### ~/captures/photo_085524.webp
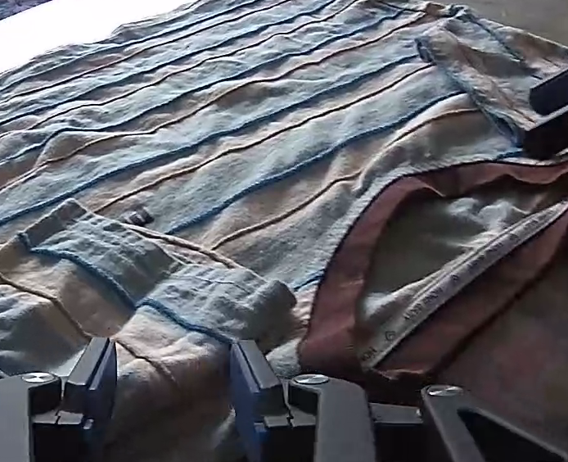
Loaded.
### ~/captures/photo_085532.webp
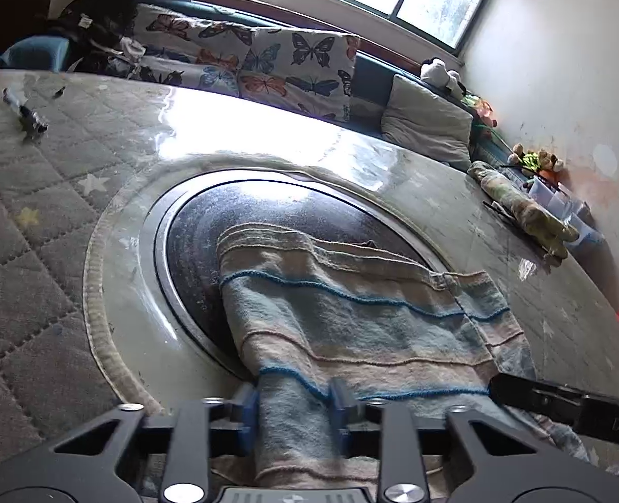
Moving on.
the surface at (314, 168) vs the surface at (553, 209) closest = surface at (314, 168)
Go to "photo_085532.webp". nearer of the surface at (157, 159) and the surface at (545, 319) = surface at (157, 159)
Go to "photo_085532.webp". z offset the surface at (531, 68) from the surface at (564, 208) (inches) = 20.1
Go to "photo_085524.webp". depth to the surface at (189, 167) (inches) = 12.4
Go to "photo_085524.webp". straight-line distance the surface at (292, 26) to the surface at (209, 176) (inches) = 8.7
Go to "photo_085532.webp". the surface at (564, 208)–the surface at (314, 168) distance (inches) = 67.1
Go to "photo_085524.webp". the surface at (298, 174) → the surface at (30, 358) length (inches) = 6.0
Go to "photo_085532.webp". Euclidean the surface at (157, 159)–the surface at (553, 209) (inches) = 75.0
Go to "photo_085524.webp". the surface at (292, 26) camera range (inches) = 18.7
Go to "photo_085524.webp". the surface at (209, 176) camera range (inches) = 12.0
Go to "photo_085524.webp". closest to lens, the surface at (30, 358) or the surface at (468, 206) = surface at (30, 358)
